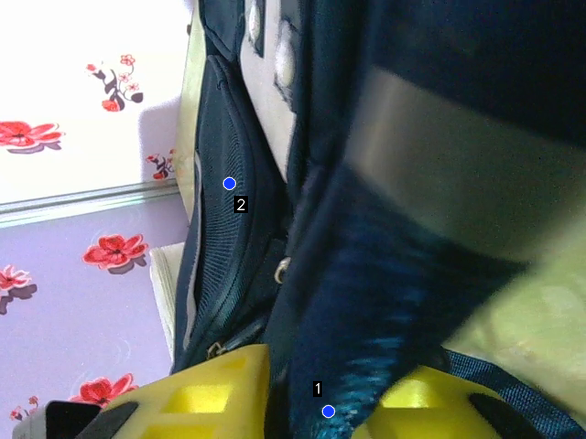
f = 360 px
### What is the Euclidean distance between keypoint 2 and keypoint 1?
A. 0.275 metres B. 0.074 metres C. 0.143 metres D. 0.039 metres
C.

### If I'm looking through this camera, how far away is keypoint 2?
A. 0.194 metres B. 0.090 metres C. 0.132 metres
A.

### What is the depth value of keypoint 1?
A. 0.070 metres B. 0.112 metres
A.

